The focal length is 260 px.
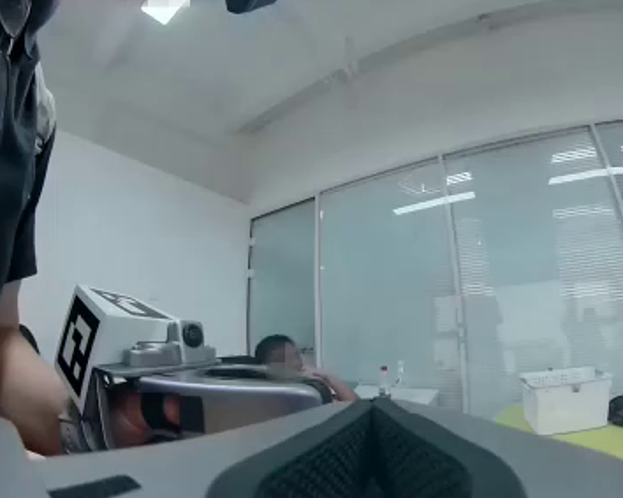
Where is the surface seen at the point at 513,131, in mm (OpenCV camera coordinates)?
(1296, -825, 1374)

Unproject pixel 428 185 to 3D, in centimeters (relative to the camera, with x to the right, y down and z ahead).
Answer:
(80.0, -45.6, 170.8)

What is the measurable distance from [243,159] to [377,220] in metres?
1.85

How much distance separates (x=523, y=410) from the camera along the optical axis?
0.87 meters

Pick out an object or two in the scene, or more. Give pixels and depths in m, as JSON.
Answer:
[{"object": "white basket", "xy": [567, 402], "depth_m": 0.589}]

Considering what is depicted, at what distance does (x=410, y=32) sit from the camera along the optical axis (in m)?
1.68

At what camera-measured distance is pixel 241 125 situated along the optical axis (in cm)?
283.8

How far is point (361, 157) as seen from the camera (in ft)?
6.95

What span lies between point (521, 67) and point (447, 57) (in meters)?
0.63

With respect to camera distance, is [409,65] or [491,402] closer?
[491,402]

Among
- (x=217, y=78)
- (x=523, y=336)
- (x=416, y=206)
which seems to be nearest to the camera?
(x=523, y=336)

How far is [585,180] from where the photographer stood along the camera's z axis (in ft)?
3.43

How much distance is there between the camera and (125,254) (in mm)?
2013

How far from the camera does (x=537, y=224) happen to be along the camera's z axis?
1.21 m

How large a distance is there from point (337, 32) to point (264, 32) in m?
0.58

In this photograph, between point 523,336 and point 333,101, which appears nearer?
point 523,336

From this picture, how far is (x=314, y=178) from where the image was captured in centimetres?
239.9

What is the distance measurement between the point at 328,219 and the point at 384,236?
0.55 meters
